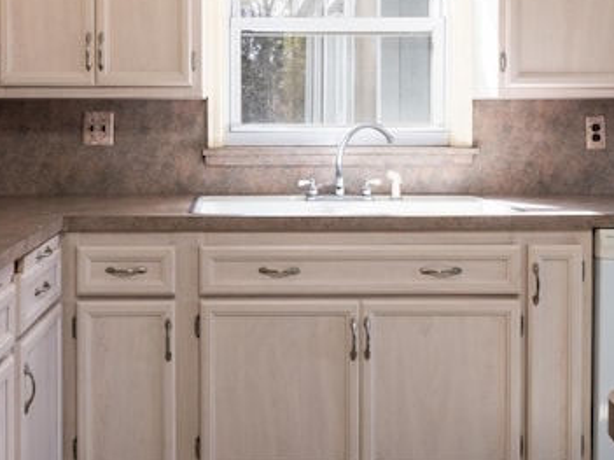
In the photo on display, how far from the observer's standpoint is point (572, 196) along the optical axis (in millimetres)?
3308

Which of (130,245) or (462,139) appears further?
(462,139)

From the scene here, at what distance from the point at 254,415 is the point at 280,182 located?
93cm

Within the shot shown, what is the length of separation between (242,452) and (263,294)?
47cm

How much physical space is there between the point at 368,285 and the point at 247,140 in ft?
3.01

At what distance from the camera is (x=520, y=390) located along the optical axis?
276 centimetres

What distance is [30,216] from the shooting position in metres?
2.54

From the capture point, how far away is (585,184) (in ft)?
11.1

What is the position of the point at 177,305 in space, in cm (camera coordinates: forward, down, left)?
(267, 22, 38)

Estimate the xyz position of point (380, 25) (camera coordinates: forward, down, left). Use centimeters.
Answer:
(338, -75, -27)

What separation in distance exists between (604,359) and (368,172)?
1040 millimetres

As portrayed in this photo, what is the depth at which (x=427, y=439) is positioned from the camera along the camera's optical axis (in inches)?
109

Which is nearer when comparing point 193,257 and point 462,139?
point 193,257

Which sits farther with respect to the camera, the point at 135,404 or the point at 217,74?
the point at 217,74

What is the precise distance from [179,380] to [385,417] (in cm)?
62

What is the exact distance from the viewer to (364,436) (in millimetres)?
2744

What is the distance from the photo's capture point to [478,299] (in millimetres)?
2724

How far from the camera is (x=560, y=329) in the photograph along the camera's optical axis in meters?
2.76

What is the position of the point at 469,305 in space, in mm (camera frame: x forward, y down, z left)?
(2717, 218, -472)

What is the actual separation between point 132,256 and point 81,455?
23.9 inches

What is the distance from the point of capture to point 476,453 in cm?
278
